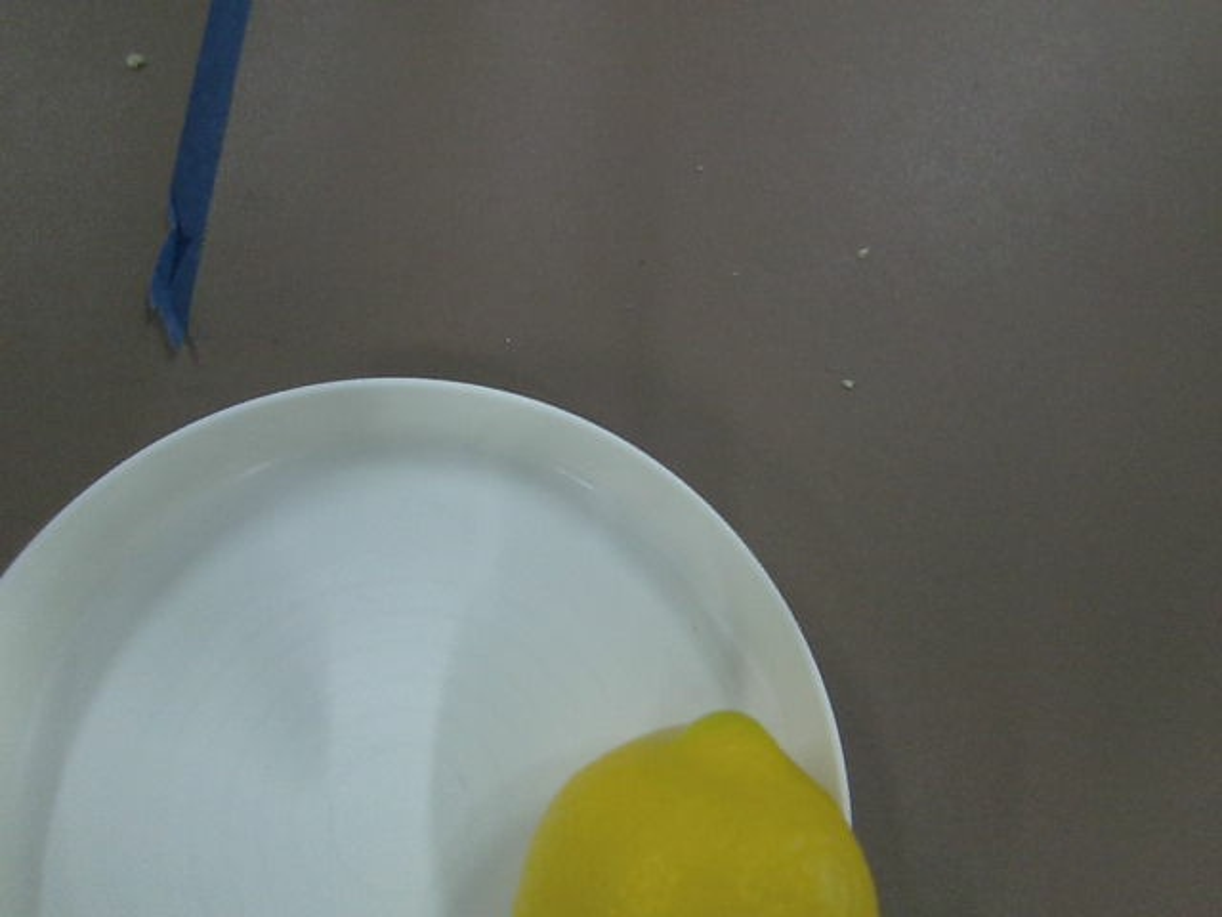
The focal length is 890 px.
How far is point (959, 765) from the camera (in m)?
0.196
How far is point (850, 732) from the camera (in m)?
0.196
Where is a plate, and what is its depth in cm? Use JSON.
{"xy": [365, 612], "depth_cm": 19.2}
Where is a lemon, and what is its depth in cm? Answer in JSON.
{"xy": [695, 828], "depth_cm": 15.9}
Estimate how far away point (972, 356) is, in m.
0.208
